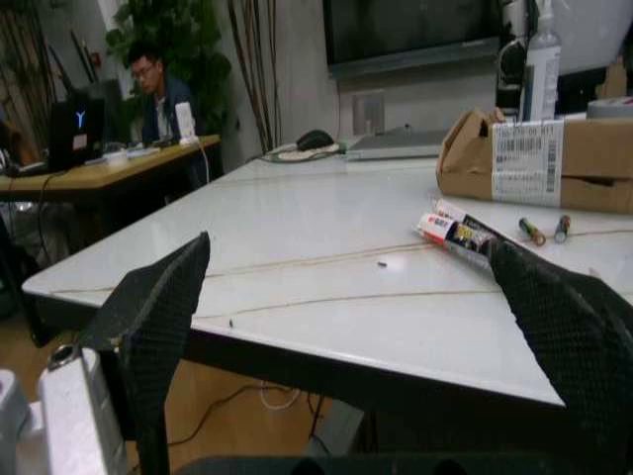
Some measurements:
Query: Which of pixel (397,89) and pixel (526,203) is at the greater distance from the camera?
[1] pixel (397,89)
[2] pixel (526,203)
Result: 1
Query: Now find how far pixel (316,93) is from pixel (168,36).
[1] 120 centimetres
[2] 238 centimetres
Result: 1
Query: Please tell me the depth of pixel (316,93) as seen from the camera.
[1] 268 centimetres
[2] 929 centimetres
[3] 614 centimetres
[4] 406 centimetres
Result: 1
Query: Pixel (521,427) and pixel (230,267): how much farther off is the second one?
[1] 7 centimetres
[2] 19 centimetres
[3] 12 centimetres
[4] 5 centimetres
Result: 2
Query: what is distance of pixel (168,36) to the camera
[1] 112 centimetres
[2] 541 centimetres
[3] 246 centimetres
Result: 3
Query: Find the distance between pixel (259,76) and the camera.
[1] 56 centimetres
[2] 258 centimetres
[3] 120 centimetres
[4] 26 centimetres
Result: 2
